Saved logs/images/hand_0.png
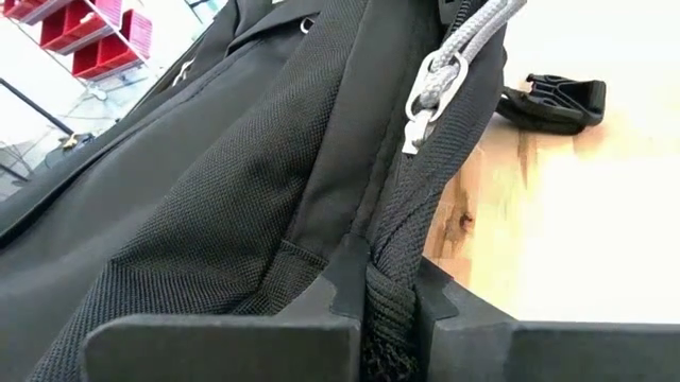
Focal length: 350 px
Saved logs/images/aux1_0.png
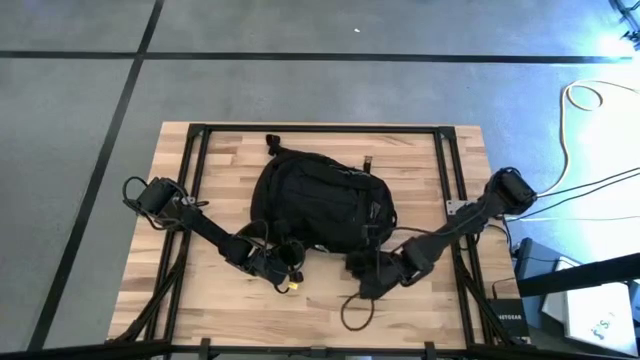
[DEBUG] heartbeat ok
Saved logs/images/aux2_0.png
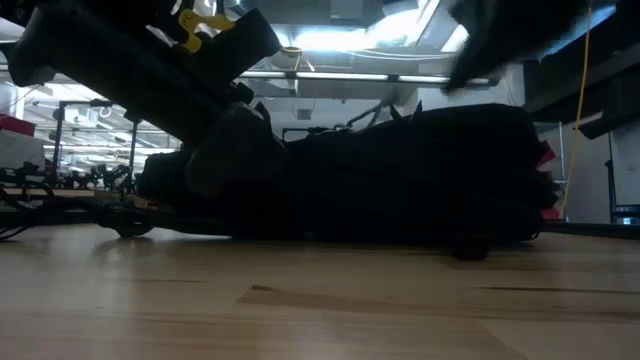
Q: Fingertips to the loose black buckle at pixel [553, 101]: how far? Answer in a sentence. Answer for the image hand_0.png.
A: The distance from the fingertips to the loose black buckle at pixel [553, 101] is 141 millimetres.
